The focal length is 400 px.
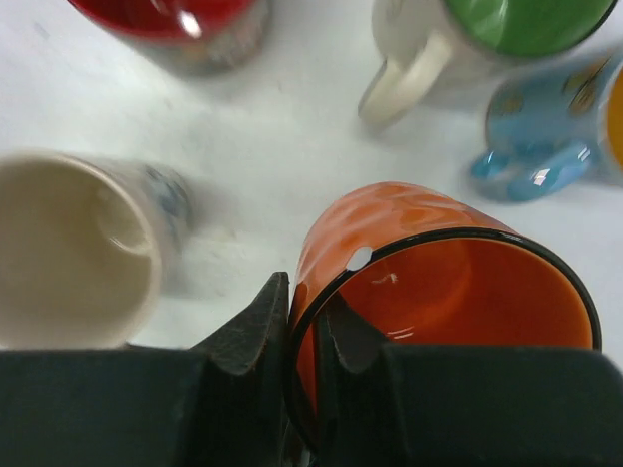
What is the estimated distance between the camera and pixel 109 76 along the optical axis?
27.2cm

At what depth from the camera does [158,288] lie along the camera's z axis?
0.17 m

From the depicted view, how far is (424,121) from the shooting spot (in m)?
0.30

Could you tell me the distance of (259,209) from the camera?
304mm

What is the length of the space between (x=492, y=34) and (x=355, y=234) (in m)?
0.14

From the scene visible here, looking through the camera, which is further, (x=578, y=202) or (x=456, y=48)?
(x=578, y=202)

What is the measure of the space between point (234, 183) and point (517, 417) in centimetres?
28.2

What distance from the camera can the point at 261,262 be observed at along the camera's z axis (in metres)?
0.31

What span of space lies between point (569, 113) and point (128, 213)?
0.938 feet

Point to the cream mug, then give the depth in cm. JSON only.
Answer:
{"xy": [60, 254], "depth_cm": 22.4}

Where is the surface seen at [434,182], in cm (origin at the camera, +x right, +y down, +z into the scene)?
(9.7, -4.0, 31.3)

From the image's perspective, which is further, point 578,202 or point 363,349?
point 578,202

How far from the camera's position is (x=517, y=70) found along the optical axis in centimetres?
29.8

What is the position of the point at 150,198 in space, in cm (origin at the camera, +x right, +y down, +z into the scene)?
(-7.5, -1.6, 18.3)

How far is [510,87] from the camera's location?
0.923 ft

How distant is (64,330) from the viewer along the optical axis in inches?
7.39

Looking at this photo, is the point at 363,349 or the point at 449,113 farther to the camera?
the point at 449,113

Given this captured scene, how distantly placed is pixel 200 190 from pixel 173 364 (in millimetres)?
276
